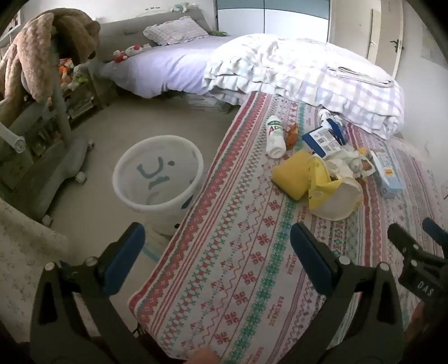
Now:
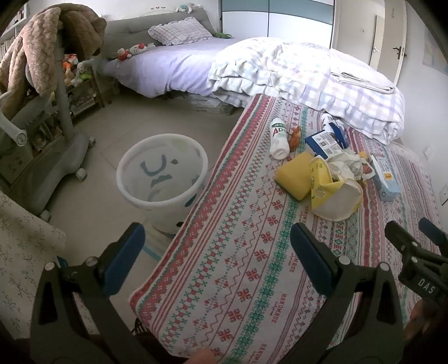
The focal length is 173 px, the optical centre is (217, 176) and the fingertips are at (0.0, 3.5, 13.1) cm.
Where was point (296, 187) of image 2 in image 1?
[293, 186]
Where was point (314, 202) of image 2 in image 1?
[312, 202]
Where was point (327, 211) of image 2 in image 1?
[325, 211]
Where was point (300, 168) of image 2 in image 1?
[297, 167]
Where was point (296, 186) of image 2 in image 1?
[293, 185]
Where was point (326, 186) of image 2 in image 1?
[323, 186]
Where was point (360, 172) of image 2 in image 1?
[360, 169]
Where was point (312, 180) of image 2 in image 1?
[309, 180]
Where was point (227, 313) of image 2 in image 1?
[224, 316]
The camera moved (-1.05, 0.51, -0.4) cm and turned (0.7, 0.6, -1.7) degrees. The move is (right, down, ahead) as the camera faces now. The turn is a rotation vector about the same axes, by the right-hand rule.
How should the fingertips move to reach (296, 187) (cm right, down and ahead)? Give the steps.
Match in image 1: (293, 186)
Lens distortion: small
Without the rotation = (293, 186) rotated by (-0.7, -0.6, 1.7) degrees = (291, 190)
Parallax in x = 291 - 296 = -5 px, too small to triangulate
Depth by eye ≈ 23.8 cm
Right of the camera ≈ 11.8 cm
Down from the camera ≈ 1.6 cm
From the fingertips = (right, down, depth) - fingertips = (11.8, 1.6, 23.8) - (0.0, 3.5, 13.1) = (11.8, -1.9, 10.7) cm
Would the fingertips close on that exact spot? no
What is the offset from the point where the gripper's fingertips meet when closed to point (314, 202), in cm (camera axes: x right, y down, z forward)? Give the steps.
Match in image 1: (312, 202)
Lens distortion: too large to triangulate
Depth by eye ≈ 19.7 cm
Right of the camera ≈ 12.6 cm
Down from the camera ≈ 3.4 cm
From the fingertips = (right, down, depth) - fingertips = (12.6, 3.4, 19.7) - (0.0, 3.5, 13.1) = (12.6, -0.1, 6.6) cm
Would the fingertips close on that exact spot? no
